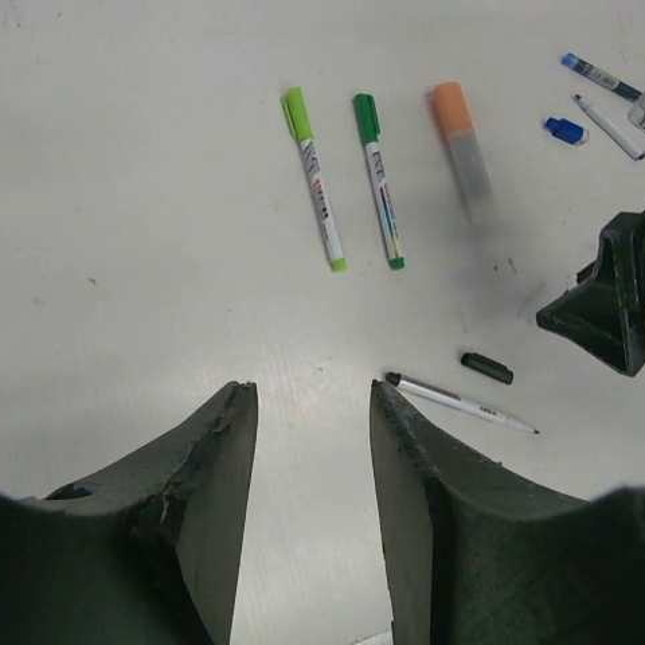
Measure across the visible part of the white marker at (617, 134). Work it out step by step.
Physical size ≈ 8.6 cm
Endpoints: (575, 95), (641, 157)
Apparent size = √((641 − 575)² + (157 − 95)²) = 91 px
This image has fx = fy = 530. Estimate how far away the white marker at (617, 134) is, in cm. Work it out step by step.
Distance = focal length × physical size / apparent size = 530 × 8.6 / 91 = 50.1 cm
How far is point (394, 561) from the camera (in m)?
0.10
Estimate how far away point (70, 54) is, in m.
0.36
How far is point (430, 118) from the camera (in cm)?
43.3
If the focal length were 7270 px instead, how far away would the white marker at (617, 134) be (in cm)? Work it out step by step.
Distance = focal length × physical size / apparent size = 7270 × 8.6 / 91 = 687.1 cm
